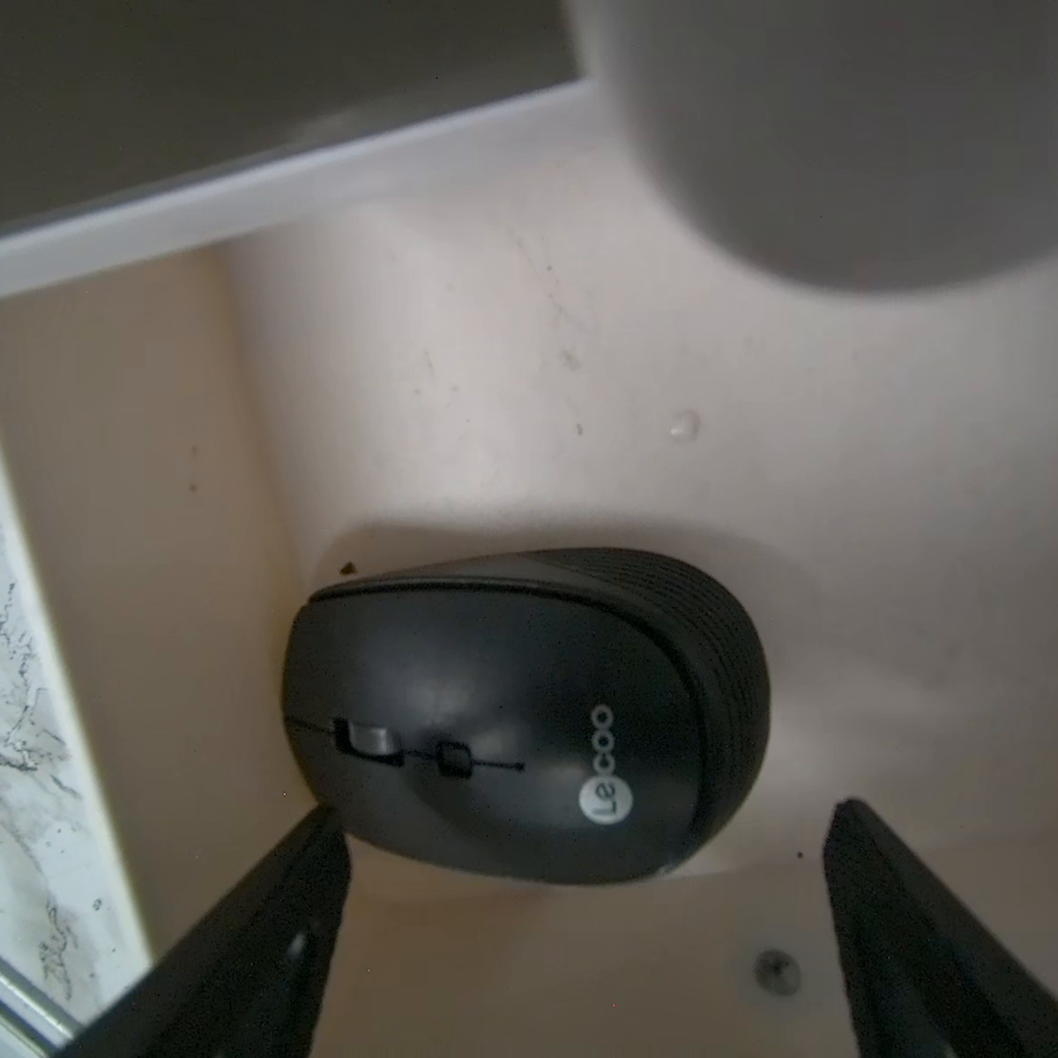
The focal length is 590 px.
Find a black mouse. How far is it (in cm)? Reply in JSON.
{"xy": [529, 703], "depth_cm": 10.9}
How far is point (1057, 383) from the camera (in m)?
0.116
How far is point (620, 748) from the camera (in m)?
0.106
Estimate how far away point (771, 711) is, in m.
0.135
